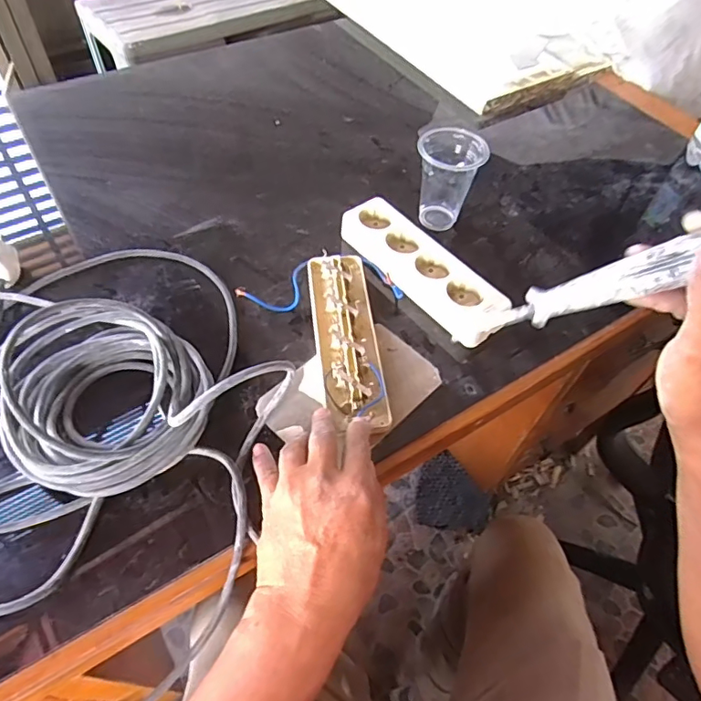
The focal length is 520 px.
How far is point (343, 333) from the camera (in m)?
0.48
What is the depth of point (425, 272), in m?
0.52
